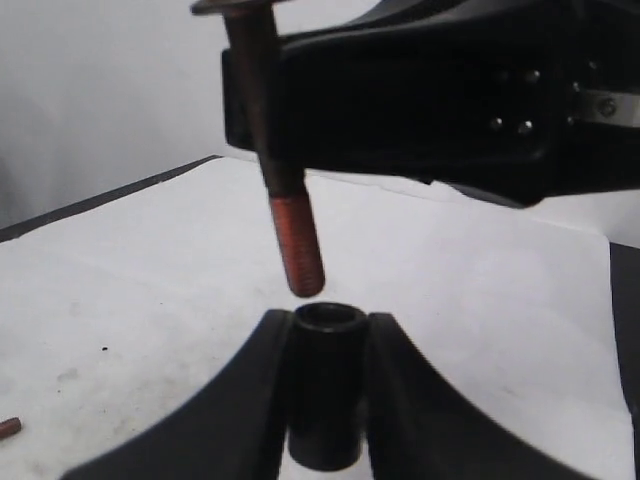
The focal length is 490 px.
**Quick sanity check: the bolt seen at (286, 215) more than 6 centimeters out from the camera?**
Yes

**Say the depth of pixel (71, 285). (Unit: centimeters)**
46.5 centimeters

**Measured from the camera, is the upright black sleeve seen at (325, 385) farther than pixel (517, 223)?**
No

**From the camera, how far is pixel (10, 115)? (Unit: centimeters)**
108.5 centimeters

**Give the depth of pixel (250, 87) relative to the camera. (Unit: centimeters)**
9.4 centimeters

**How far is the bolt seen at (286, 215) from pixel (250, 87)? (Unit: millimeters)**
28 millimeters

